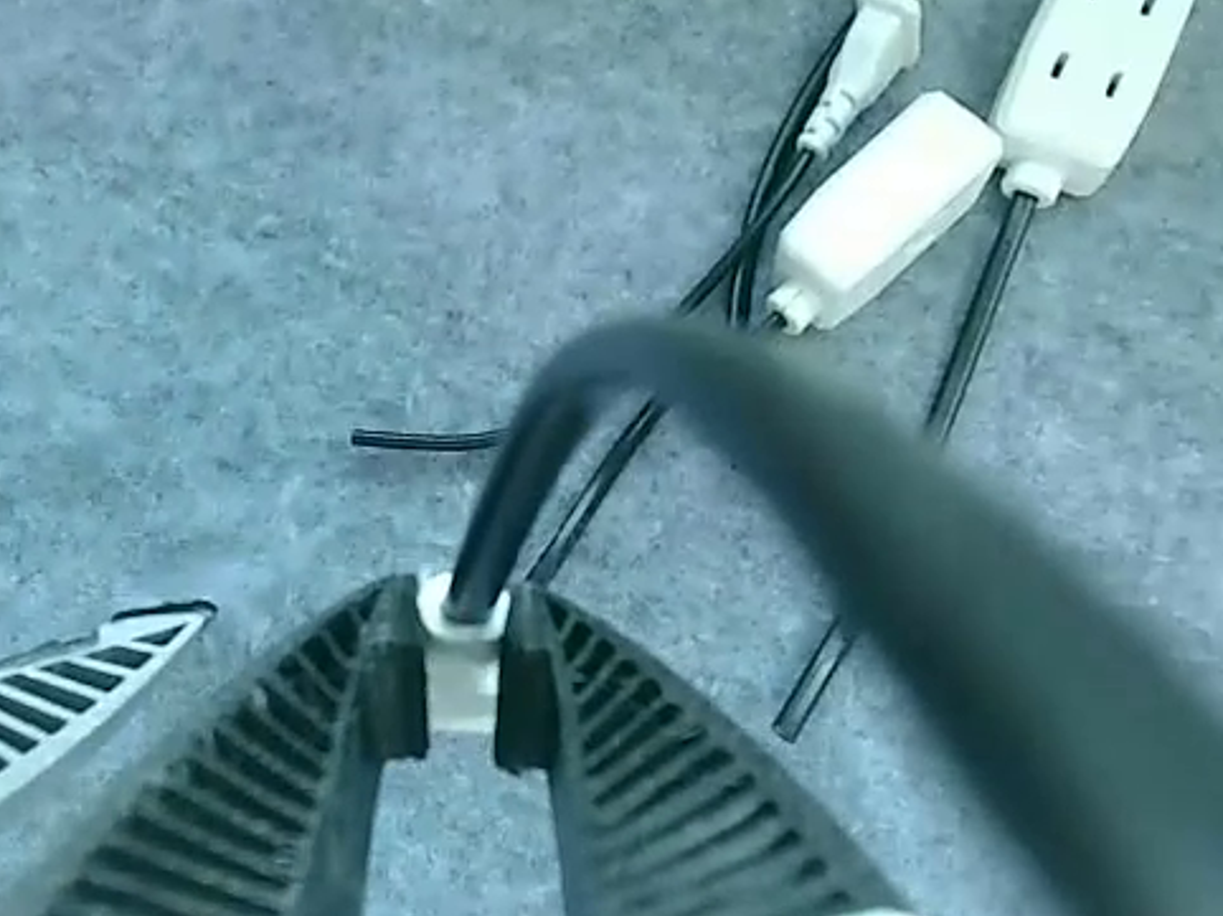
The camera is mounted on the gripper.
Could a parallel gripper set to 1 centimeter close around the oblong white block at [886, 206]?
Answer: nope
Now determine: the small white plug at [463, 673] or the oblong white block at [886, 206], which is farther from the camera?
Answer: the oblong white block
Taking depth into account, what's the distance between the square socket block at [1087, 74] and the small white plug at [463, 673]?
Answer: 20.2 centimeters
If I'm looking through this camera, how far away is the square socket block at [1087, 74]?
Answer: 24.8 centimeters
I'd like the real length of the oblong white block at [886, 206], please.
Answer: 5.8 centimeters
